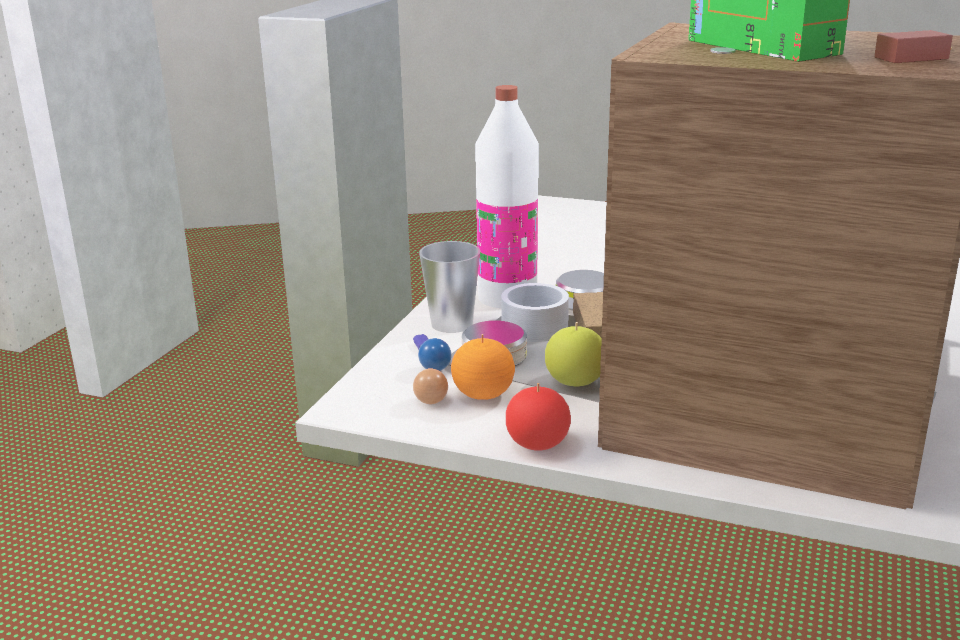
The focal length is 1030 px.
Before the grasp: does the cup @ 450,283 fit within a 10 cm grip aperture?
yes
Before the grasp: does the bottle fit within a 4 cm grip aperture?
no
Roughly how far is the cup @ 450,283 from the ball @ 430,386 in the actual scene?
Close to 21 cm.
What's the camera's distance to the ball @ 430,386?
The depth is 122 cm.
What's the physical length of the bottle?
28 cm.
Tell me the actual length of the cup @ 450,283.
13 cm.
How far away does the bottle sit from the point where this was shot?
That's 143 cm.
